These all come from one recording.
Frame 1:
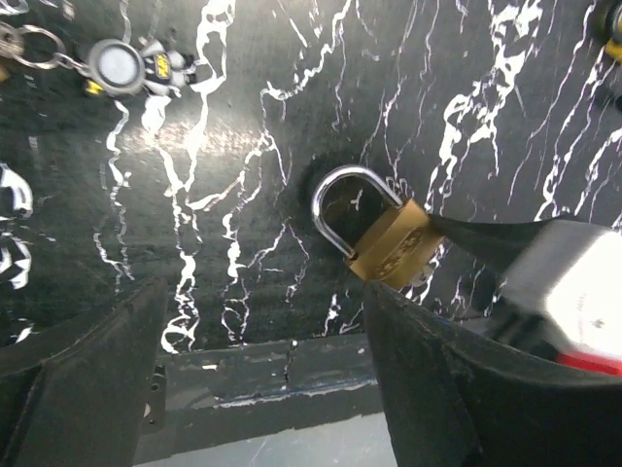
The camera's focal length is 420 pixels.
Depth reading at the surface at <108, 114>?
That's 224 mm.
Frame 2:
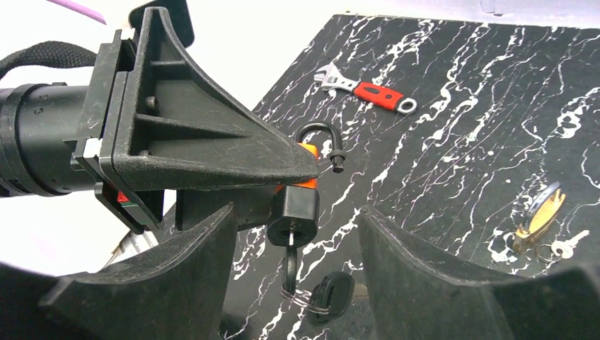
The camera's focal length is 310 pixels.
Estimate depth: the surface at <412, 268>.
The depth is 77 mm.
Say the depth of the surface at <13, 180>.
It's about 146 mm away.
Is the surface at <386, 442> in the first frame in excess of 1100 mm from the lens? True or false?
False
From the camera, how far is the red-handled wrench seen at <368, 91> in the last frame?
Approximately 579 mm.
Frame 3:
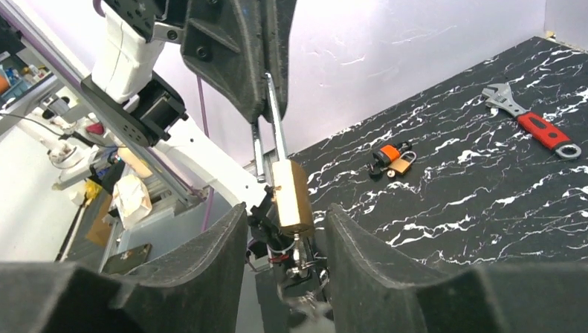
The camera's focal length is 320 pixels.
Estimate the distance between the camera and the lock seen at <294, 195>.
123 mm, roughly.
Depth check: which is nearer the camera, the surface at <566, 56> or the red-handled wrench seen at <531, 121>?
The nearer one is the red-handled wrench seen at <531, 121>.
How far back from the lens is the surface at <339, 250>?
Close to 106 mm.
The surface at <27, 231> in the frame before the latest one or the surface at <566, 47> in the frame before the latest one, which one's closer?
The surface at <566, 47> in the frame before the latest one, I think.
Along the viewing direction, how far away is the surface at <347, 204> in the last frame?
Its depth is about 675 mm.
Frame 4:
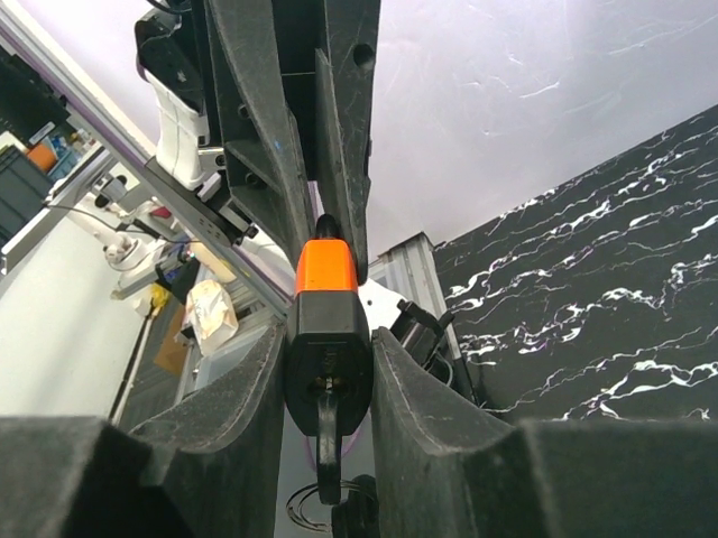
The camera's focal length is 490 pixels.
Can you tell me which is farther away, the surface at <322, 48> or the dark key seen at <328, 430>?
Probably the surface at <322, 48>.
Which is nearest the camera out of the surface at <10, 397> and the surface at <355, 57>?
The surface at <355, 57> is closer.
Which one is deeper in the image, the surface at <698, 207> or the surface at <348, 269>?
That's the surface at <698, 207>.
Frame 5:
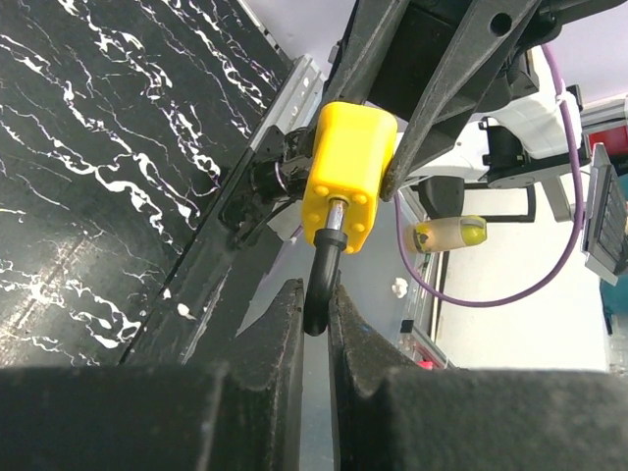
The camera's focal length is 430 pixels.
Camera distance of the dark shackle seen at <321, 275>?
The camera is 128 mm from the dark shackle seen at <321, 275>.
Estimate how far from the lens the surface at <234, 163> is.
Close to 611 mm.
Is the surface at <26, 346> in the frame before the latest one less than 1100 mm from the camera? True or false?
False
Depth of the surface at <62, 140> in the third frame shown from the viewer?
The surface at <62, 140> in the third frame shown sits about 1241 mm away.
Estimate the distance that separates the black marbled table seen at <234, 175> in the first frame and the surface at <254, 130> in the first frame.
It comes to 32 mm.
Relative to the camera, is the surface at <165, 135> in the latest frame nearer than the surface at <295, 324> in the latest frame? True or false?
False
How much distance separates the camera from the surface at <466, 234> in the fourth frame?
About 836 mm from the camera.
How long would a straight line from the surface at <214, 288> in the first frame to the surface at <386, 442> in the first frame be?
Somewhere around 338 mm.
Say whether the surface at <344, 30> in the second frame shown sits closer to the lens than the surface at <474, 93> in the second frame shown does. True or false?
False
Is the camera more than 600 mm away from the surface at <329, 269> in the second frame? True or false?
False
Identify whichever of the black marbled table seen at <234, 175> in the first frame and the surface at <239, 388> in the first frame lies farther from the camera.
The farther one is the surface at <239, 388> in the first frame.
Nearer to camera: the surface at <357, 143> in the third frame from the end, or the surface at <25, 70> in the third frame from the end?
Looks like the surface at <357, 143> in the third frame from the end.
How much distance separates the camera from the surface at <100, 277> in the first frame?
The camera is 265 mm from the surface at <100, 277> in the first frame.
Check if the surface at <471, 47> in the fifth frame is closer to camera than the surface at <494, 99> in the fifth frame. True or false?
True
